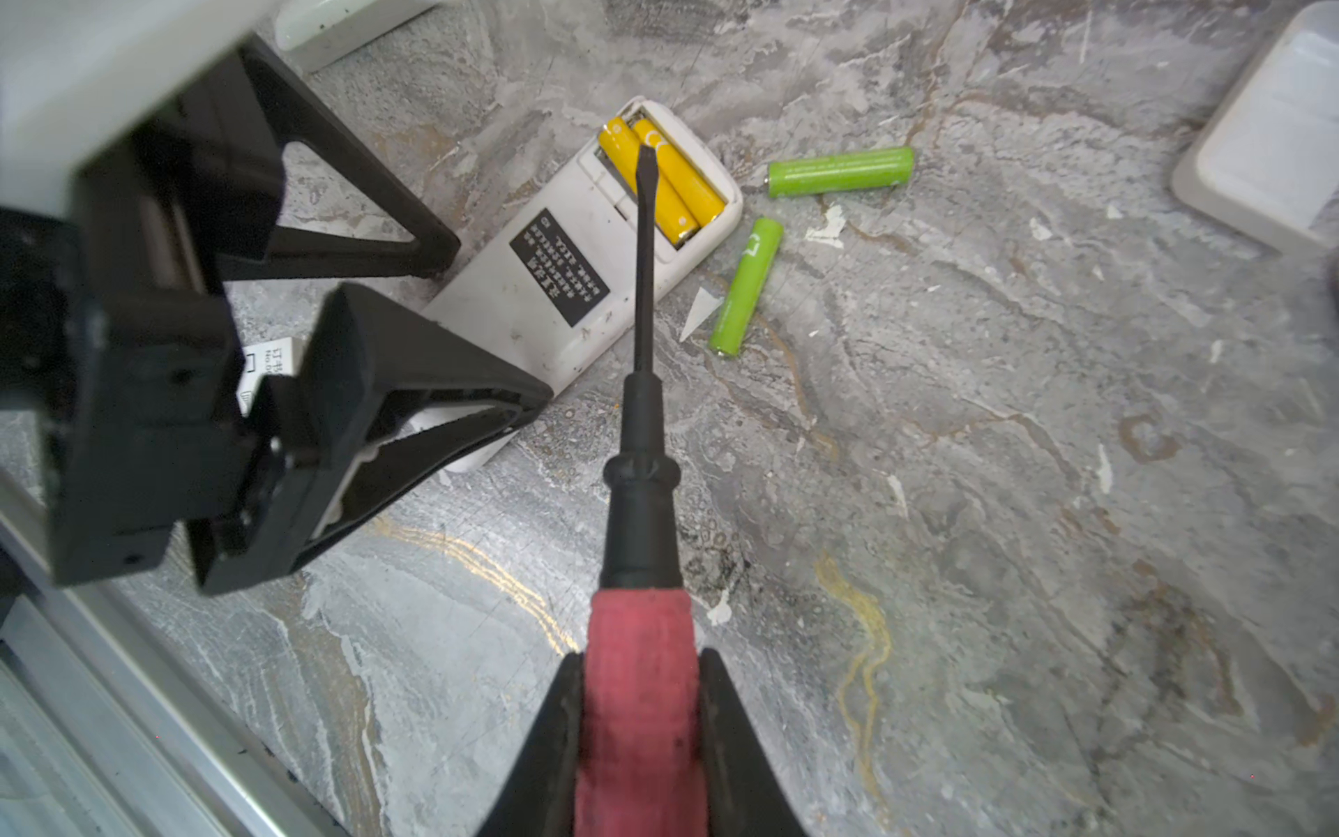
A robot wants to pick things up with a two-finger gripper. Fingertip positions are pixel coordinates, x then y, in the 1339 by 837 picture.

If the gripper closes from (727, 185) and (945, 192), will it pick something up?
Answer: No

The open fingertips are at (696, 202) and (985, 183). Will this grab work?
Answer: No

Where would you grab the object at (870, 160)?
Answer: [[830, 133], [833, 231]]

